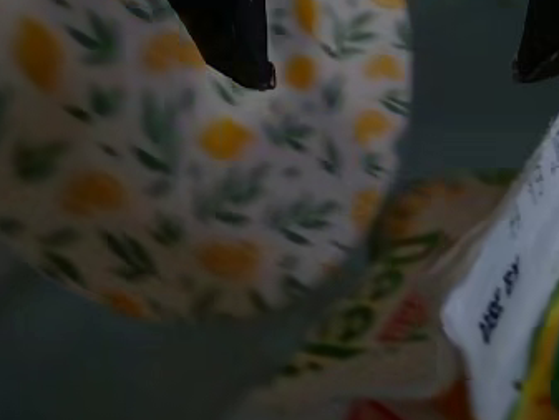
Tell me the distance from the viewpoint to the plate near (x=140, y=58).
[A] 104.9 centimeters
[B] 15.9 centimeters
[C] 55.9 centimeters
[D] 29.8 centimeters

[B] 15.9 centimeters

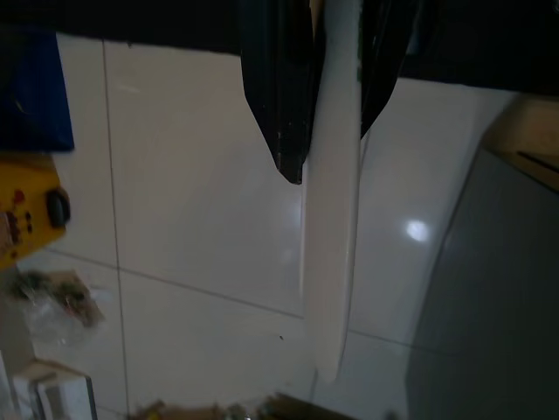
Tell me the distance from the viewpoint to the spot at (x=141, y=402).
[A] 85.4 centimeters
[B] 47.6 centimeters

[A] 85.4 centimeters

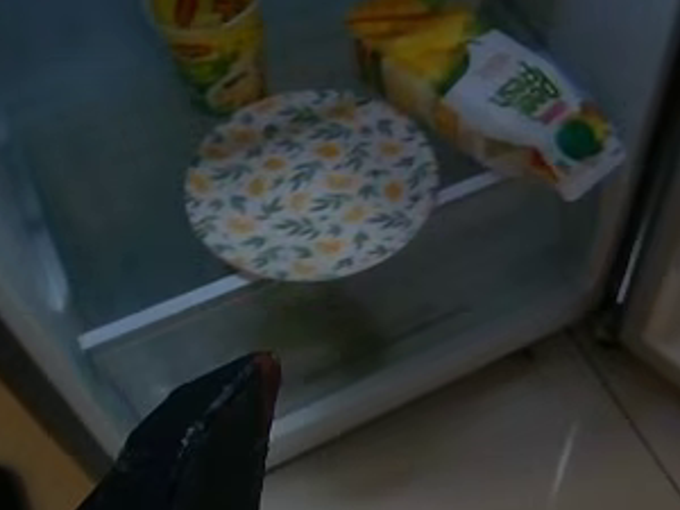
Tell me the distance from the viewpoint to the spot at (x=55, y=196).
[A] 17.6 centimeters
[B] 32.2 centimeters
[C] 59.0 centimeters

[C] 59.0 centimeters

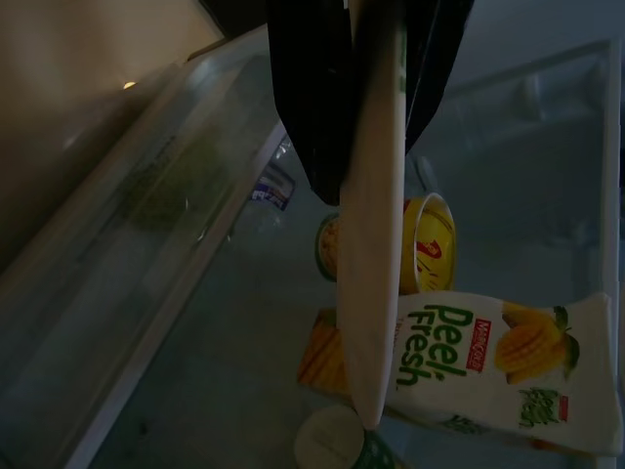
Tell me the distance from the viewpoint to the yellow cup near (x=431, y=245).
[A] 16.9 centimeters
[B] 26.0 centimeters
[C] 11.0 centimeters

[B] 26.0 centimeters

